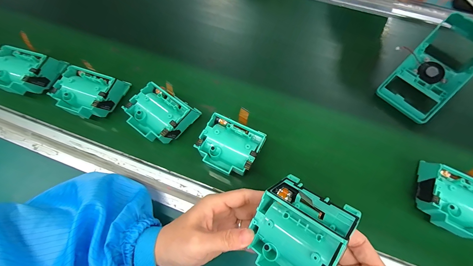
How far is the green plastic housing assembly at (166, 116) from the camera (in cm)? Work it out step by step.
Edge pixels: (133, 95), (180, 135)
True size ≈ 8.7 cm
Size in pixels = sqrt((180 - 133)^2 + (135 - 95)^2) = 62 px
Focal length ≈ 220 px
Distance = focal length * true size / size in pixels = 220 * 8.7 / 62 = 30.9 cm
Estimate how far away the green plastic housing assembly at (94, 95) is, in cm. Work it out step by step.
Edge pixels: (53, 84), (116, 105)
True size ≈ 10.0 cm
Size in pixels = sqrt((116 - 53)^2 + (105 - 84)^2) = 66 px
Distance = focal length * true size / size in pixels = 220 * 10.0 / 66 = 33.3 cm
